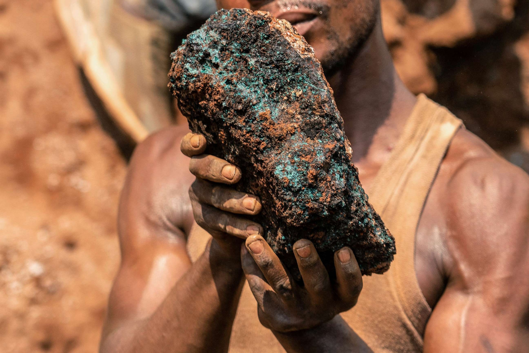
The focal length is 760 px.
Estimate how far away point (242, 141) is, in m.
0.598
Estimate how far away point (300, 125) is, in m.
0.587
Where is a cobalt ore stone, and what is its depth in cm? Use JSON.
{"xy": [279, 134], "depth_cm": 58.7}
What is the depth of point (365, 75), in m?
0.841
